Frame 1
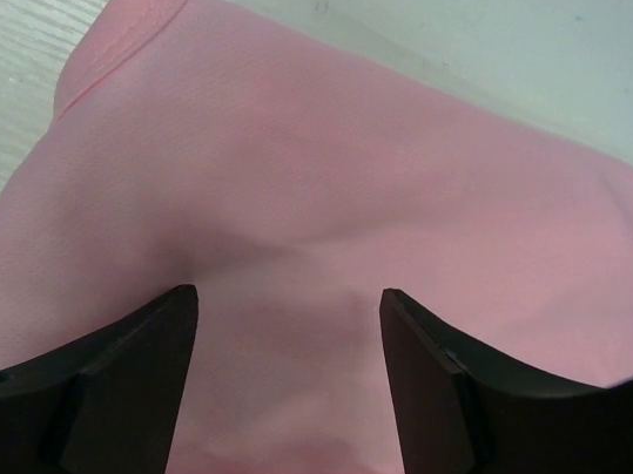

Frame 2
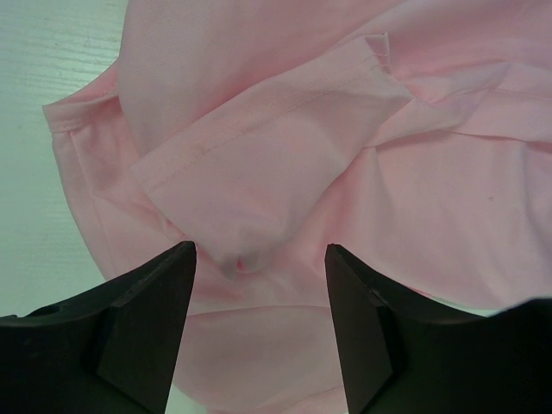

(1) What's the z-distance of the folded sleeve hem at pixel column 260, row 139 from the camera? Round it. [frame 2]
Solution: I'd say 8 inches.
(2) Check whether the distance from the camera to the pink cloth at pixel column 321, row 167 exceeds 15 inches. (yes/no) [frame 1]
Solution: No
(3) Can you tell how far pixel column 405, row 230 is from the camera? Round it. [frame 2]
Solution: It's roughly 9 inches from the lens.
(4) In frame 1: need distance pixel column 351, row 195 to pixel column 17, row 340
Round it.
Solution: Straight line: 4 inches.
